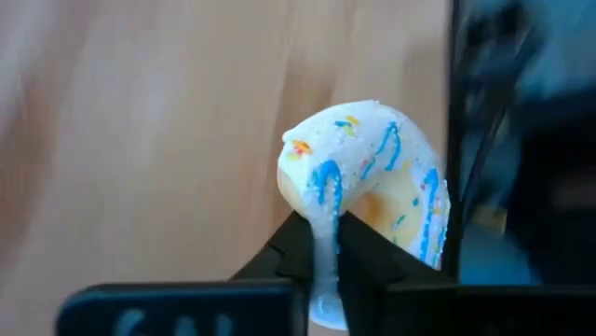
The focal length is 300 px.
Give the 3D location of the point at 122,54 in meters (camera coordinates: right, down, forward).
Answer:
(-0.070, -0.046, 0.117)

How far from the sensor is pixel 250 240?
0.446ft

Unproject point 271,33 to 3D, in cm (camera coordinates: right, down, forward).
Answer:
(-1.5, -7.1, 15.5)

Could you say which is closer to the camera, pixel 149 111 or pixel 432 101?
pixel 149 111

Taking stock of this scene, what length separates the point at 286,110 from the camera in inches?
6.07

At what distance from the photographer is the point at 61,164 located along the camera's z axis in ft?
0.339

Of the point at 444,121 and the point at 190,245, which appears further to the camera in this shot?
the point at 444,121

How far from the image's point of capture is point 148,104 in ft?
0.394

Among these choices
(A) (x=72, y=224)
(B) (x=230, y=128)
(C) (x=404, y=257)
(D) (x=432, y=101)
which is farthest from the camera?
(D) (x=432, y=101)

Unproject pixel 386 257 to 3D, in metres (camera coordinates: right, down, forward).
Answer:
(0.020, 0.020, 0.069)

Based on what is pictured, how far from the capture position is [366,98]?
0.610 ft

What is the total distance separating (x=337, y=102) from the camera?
0.567 feet

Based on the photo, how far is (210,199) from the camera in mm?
129

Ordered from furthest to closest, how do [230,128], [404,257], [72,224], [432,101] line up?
[432,101], [230,128], [72,224], [404,257]

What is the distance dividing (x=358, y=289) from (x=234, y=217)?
7.4 cm

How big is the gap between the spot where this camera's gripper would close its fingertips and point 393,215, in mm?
28

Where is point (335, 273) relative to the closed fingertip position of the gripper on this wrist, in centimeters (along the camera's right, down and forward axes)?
(0.1, 1.2, -1.8)

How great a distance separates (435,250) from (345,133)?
6.3 centimetres

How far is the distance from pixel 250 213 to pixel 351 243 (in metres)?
0.068

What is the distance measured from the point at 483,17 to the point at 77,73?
25.7 centimetres

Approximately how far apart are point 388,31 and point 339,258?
0.572 feet

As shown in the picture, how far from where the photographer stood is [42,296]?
9.7cm

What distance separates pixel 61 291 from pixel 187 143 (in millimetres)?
67

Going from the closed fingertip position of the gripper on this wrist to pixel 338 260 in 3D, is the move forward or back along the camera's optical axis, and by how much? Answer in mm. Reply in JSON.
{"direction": "back", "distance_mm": 19}

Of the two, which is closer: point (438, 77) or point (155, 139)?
point (155, 139)

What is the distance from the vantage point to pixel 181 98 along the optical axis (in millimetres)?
127

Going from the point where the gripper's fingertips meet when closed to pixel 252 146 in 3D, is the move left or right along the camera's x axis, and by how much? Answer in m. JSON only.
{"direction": "left", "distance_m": 0.032}
